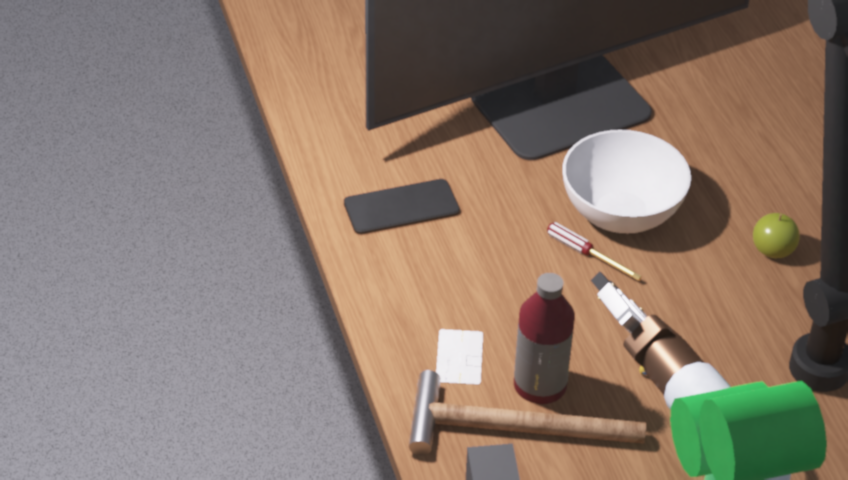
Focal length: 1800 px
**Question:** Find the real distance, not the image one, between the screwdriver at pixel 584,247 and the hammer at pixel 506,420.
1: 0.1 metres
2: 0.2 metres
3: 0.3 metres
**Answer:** 3

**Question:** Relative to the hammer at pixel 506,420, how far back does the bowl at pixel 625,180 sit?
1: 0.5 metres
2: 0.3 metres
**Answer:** 2

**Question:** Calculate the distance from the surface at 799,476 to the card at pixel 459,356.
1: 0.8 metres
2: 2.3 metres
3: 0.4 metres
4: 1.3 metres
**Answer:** 3

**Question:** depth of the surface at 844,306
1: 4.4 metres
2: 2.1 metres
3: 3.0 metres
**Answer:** 2

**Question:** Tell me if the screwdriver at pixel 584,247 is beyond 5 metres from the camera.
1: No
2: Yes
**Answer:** 1

